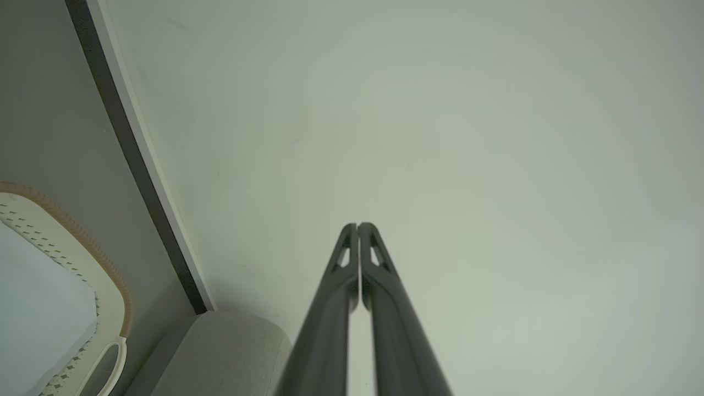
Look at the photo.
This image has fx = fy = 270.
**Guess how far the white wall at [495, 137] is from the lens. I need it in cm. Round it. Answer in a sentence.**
The depth of the white wall at [495, 137] is 55cm.

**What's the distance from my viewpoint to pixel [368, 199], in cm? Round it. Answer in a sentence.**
The distance from the camera to pixel [368, 199] is 63cm.

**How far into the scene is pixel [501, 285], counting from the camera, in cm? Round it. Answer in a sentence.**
Pixel [501, 285] lies at roughly 76cm from the camera.

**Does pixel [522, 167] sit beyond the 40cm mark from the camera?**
yes

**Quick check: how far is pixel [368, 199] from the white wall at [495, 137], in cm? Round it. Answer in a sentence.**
Measured in 3D, the distance from pixel [368, 199] to the white wall at [495, 137] is 30cm.

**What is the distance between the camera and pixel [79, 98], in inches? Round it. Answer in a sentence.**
The distance between the lens and pixel [79, 98] is 19in.

